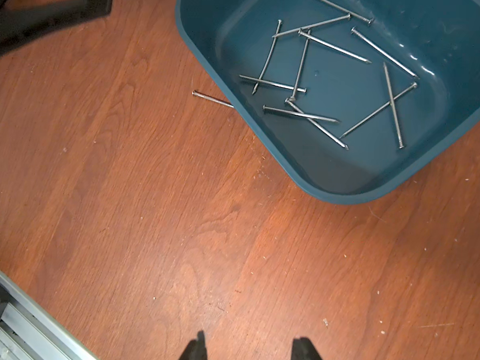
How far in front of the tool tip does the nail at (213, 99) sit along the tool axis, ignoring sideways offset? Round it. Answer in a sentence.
For the fingertips to be even with the nail at (213, 99), the arm must advance 0.24 meters.

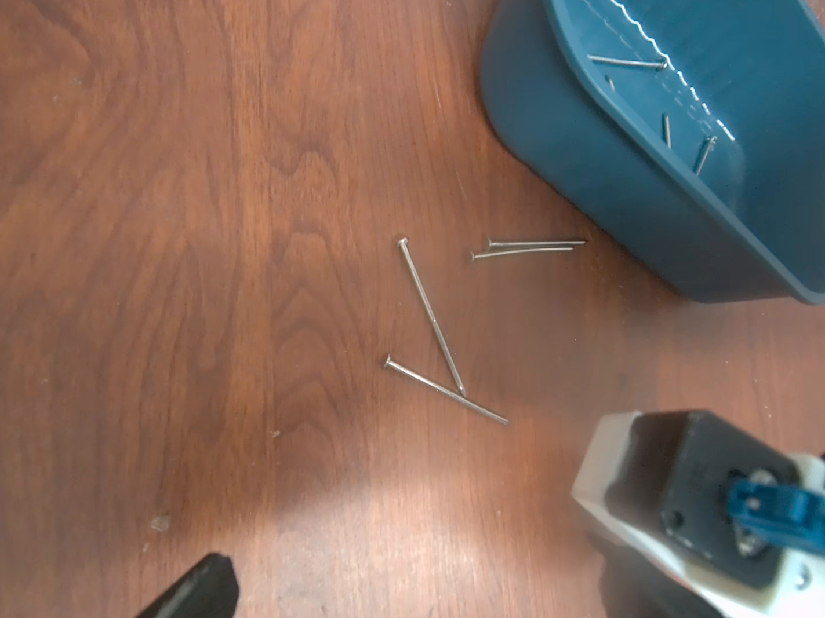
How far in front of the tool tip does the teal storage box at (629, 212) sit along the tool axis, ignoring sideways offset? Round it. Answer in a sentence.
For the fingertips to be even with the teal storage box at (629, 212), the arm must advance 0.15 meters.

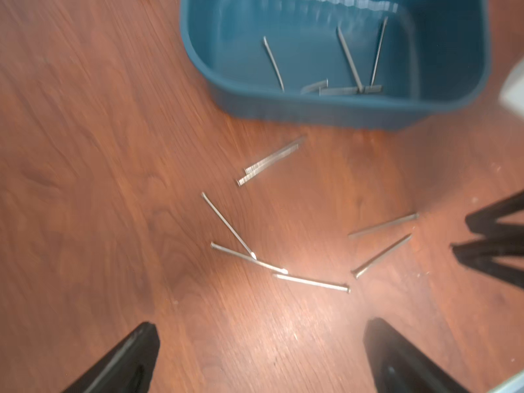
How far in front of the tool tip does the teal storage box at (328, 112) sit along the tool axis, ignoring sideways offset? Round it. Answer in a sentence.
For the fingertips to be even with the teal storage box at (328, 112), the arm must advance 0.14 meters.

